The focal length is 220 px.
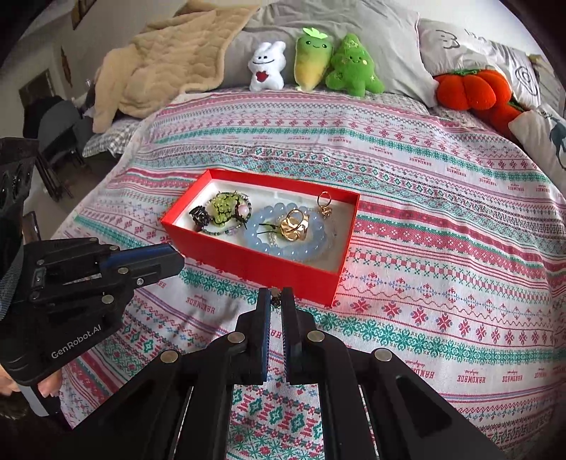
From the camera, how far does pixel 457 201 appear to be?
230mm

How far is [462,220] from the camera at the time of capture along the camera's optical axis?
205 millimetres

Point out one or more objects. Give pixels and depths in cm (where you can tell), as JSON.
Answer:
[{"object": "orange pumpkin cushion", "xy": [471, 88]}, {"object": "green bead bracelet", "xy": [223, 209]}, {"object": "blue bead bracelet", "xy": [258, 226]}, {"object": "beige blanket", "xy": [170, 57]}, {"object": "chair", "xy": [57, 131]}, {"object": "red box", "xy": [248, 262], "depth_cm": 18.2}]

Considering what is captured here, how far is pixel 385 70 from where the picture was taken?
45.2 cm

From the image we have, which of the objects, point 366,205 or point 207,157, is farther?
point 207,157

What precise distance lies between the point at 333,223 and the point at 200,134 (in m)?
0.410

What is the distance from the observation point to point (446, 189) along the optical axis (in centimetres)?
25.0

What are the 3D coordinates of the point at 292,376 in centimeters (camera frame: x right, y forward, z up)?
(0.5, 6.5, -4.8)

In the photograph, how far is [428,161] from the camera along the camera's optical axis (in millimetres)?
280

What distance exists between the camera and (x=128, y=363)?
6.05 inches

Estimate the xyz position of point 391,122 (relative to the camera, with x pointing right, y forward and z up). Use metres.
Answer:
(0.216, 0.325, 0.218)

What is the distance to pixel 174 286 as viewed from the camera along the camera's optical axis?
0.714 ft

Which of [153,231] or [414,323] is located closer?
[414,323]

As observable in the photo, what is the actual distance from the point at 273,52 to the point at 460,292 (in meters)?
0.738

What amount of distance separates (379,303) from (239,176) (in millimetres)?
198

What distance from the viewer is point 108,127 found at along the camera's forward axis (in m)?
0.796

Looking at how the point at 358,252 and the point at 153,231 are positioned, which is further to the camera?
the point at 153,231

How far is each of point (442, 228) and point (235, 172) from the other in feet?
0.833
